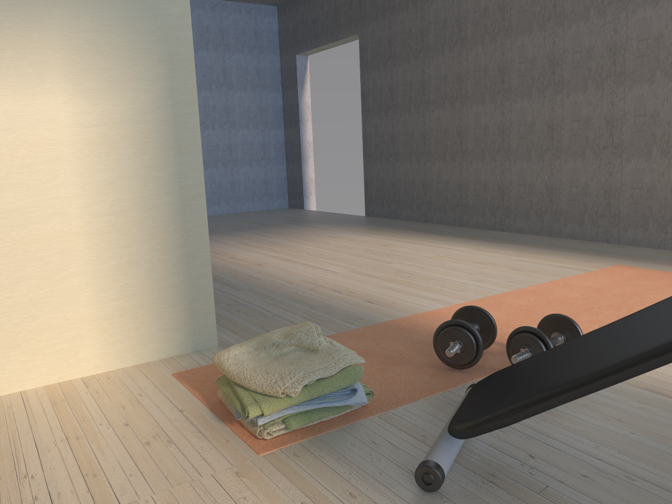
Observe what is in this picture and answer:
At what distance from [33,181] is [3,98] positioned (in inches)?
10.7

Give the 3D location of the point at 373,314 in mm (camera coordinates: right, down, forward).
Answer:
(178, 292, 2743)

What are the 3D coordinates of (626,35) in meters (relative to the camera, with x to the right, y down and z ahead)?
(2.01, -1.50, 4.02)

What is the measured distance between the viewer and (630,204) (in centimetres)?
415

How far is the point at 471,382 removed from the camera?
1897 millimetres

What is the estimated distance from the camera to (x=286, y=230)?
5.94m

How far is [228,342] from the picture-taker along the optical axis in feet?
7.91

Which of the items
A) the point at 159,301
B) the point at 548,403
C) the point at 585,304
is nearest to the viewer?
the point at 548,403

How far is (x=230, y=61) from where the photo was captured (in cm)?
770

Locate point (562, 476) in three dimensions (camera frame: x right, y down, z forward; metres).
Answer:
(0.52, 0.52, 1.34)

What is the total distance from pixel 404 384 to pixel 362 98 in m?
5.21

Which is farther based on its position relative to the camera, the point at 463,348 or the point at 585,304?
the point at 585,304

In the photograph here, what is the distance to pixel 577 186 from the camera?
4486 millimetres

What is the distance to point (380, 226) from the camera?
5.92m

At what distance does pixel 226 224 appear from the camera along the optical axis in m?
6.70

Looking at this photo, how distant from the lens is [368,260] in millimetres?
4075

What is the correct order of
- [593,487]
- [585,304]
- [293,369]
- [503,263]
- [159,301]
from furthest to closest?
[503,263], [585,304], [159,301], [293,369], [593,487]

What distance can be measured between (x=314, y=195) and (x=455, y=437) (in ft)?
22.7

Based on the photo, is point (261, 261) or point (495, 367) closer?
point (495, 367)

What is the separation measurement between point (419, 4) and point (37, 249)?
4.77 m

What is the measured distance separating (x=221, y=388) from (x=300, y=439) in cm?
31

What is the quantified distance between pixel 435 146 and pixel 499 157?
821 millimetres
